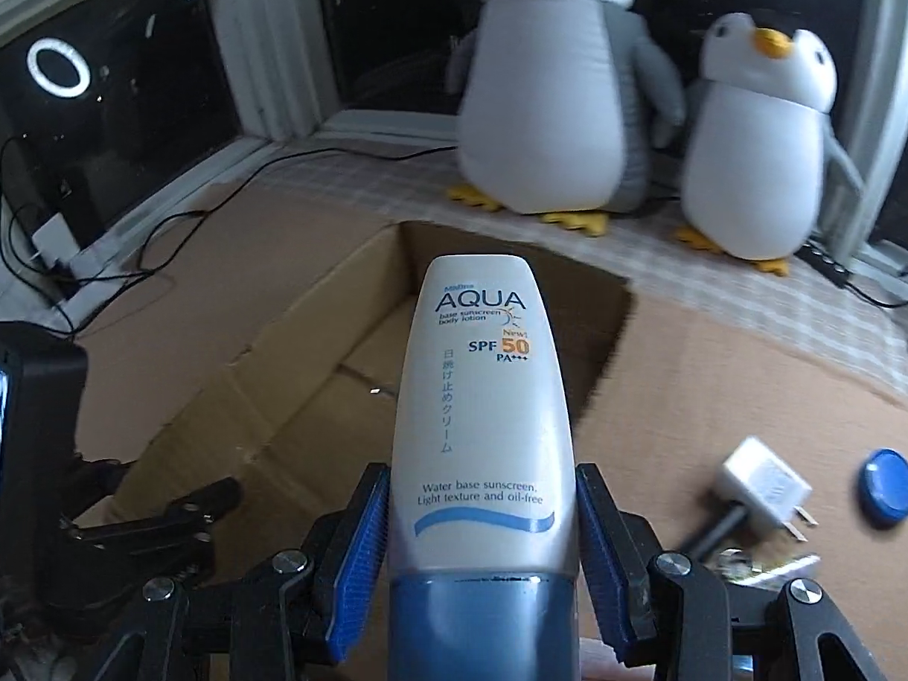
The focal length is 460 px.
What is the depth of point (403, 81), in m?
0.525
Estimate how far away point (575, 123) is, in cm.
31.2
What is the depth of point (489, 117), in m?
0.342
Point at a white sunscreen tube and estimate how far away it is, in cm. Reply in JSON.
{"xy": [484, 509], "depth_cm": 9.3}
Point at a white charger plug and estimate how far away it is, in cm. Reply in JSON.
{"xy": [752, 475], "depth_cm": 19.6}
